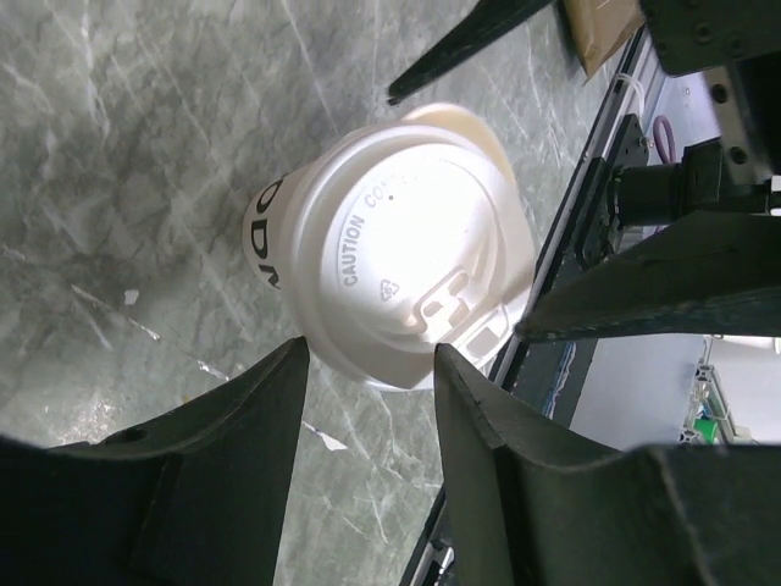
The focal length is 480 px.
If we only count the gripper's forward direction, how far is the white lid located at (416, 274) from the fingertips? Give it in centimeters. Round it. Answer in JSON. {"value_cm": 2}
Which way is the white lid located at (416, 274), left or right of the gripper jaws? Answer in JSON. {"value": "right"}
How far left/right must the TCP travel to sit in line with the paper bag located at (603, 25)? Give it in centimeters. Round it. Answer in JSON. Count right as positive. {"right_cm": 19}
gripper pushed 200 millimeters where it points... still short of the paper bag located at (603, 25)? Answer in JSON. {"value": true}
